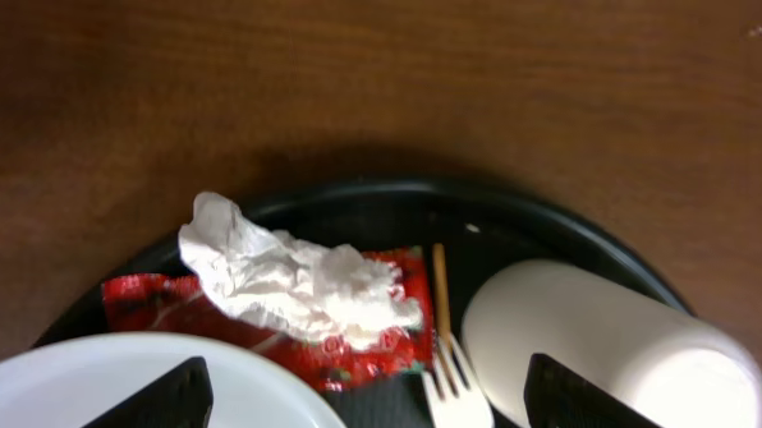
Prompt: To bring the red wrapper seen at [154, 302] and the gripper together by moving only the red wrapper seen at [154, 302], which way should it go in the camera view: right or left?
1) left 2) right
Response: 2

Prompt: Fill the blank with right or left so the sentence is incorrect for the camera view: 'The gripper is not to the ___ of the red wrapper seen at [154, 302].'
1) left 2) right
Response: 2

